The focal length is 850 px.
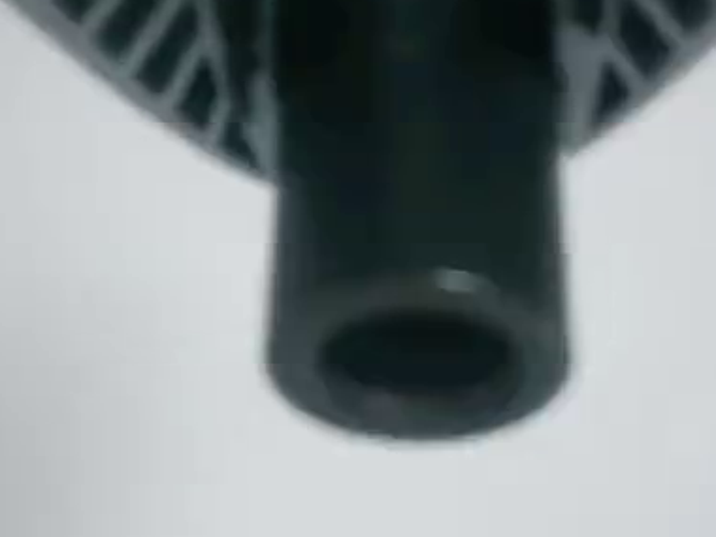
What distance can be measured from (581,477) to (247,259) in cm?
11.5

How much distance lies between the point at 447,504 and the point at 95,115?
0.144m

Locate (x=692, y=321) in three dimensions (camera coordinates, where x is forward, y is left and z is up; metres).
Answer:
(0.242, -0.093, -0.015)

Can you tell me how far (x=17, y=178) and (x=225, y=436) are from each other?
88mm

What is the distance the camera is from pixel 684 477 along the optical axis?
9.91 inches

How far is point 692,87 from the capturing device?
22.7cm

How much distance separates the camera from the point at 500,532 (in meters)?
0.250

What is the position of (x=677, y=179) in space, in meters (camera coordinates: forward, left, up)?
(0.232, -0.085, 0.023)

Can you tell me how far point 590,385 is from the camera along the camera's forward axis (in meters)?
0.243

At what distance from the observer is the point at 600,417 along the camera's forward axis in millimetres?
246

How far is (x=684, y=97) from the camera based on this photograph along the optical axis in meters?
0.228

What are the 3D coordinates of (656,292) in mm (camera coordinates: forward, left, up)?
(239, -82, -7)

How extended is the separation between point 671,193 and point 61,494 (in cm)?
18.6

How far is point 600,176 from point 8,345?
16.3 cm

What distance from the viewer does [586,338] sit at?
0.240 m

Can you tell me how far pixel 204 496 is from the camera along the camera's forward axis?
239mm

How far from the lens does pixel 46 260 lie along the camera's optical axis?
221 millimetres

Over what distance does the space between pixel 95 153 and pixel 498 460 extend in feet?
0.457
